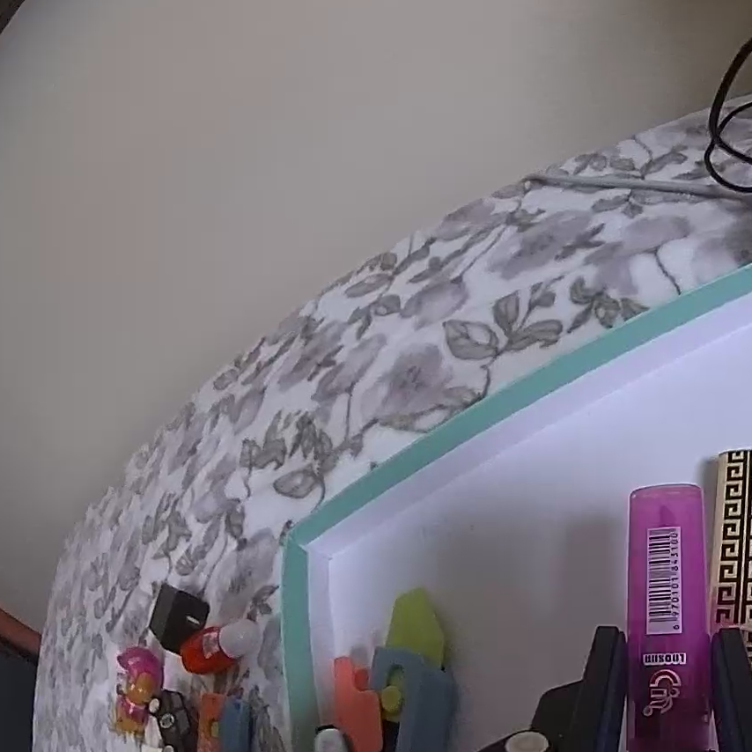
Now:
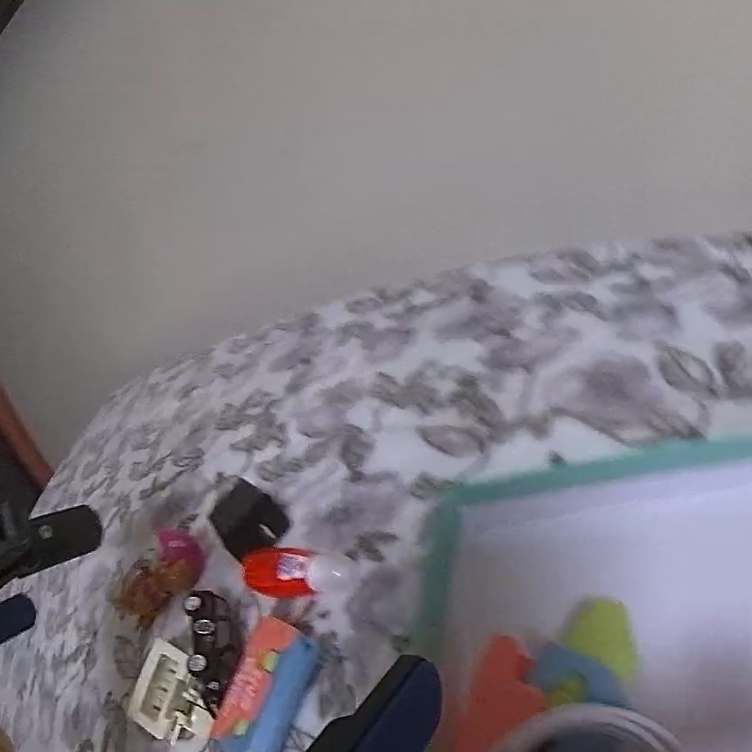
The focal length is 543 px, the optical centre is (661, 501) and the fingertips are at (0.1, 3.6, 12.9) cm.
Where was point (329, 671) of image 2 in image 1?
[260, 720]
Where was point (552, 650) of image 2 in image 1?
[378, 653]
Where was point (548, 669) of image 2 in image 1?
[377, 672]
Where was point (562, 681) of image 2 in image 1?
[387, 678]
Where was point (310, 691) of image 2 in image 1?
[253, 742]
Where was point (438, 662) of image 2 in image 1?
[311, 690]
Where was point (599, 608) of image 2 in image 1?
[405, 602]
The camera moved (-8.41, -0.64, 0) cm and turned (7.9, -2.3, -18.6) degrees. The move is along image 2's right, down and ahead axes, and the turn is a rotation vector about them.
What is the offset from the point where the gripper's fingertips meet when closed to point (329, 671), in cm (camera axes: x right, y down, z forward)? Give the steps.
In image 1: (260, 720)
Lens distortion: too large to triangulate
Depth by eye ≈ 21.0 cm
Right of the camera ≈ -15.5 cm
Down from the camera ≈ 7.9 cm
From the fingertips = (right, down, depth) - fingertips = (-15.5, 7.9, 21.0) - (0.1, 3.6, 12.9) = (-15.6, 4.3, 8.1) cm
If I closed now, would that point be between the fingertips? no
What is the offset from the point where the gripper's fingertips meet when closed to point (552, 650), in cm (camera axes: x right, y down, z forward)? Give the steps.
In image 1: (378, 653)
Lens distortion: too large to triangulate
Depth by eye ≈ 18.7 cm
Right of the camera ≈ -3.9 cm
Down from the camera ≈ 5.4 cm
From the fingertips = (right, down, depth) - fingertips = (-3.9, 5.4, 18.7) - (0.1, 3.6, 12.9) = (-4.0, 1.8, 5.8) cm
If I closed now, would that point be between the fingertips? no
